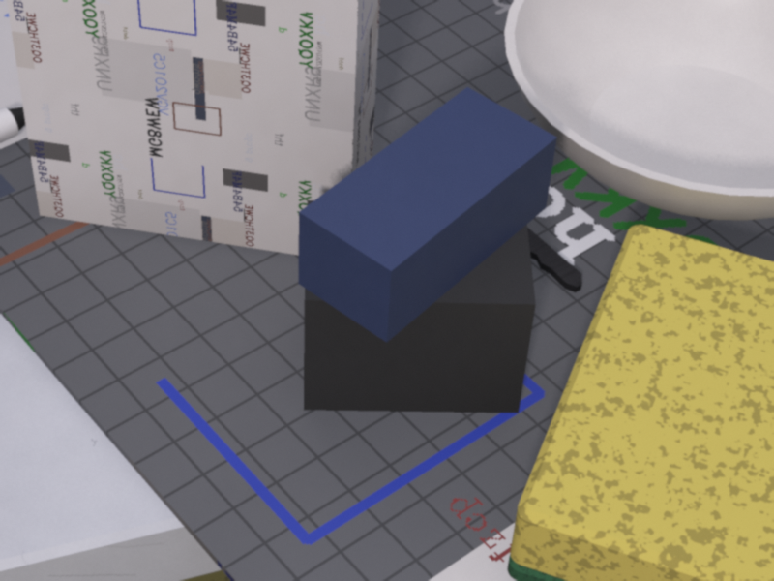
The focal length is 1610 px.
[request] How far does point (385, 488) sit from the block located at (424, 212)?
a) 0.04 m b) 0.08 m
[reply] b)
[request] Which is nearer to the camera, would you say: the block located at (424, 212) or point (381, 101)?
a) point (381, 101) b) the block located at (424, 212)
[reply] b)
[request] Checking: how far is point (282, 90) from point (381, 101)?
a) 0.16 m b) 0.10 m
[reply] b)
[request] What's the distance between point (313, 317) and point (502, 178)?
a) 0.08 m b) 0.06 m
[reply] b)
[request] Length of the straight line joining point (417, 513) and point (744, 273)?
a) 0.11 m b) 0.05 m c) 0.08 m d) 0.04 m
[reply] a)
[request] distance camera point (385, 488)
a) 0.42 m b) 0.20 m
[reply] a)
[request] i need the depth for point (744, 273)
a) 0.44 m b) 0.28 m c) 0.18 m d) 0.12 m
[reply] a)
